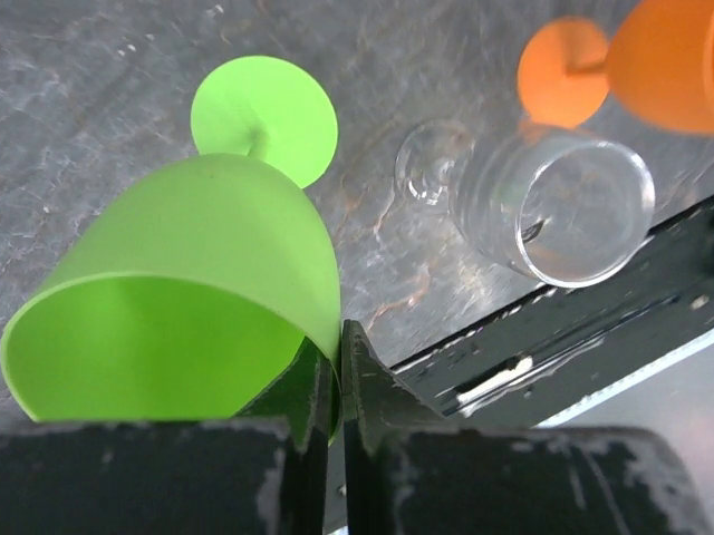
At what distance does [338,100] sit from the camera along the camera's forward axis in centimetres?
33.0

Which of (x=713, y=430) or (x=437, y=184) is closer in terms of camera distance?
(x=437, y=184)

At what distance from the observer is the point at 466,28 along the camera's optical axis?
331mm

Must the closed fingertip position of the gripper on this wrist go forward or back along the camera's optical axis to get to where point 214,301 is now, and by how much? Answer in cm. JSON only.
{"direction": "forward", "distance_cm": 2.0}

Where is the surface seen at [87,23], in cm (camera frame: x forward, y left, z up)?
(29.3, 16.7, 15.1)

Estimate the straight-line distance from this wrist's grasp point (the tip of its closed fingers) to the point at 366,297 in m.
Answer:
0.225

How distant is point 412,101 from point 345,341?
260 millimetres

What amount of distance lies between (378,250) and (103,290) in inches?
9.57

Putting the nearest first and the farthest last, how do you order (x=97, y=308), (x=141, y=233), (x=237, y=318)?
(x=141, y=233)
(x=97, y=308)
(x=237, y=318)

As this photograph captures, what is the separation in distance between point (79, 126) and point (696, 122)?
1.135 ft

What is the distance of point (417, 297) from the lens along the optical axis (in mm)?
381

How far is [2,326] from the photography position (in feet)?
1.096

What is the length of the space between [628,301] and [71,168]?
1.450ft

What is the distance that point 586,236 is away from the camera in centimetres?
20.5

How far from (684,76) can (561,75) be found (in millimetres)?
152

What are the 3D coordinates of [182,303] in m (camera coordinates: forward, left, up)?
(0.163, 0.060, -0.012)

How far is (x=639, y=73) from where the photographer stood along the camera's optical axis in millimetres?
234

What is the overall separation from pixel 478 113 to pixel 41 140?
296 millimetres

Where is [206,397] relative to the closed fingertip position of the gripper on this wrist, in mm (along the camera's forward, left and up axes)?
(2, 43, -22)

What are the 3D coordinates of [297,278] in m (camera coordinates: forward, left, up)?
(0.114, 0.014, -0.003)

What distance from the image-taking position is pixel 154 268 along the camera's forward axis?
93mm

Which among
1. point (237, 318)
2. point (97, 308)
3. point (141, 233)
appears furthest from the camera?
point (237, 318)

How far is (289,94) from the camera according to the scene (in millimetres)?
231

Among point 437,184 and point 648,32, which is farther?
point 437,184

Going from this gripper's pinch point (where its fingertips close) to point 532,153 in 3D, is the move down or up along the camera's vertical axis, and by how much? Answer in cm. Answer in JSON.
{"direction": "up", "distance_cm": 6.3}

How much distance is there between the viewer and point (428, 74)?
335 millimetres

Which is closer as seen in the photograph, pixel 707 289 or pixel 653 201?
pixel 653 201
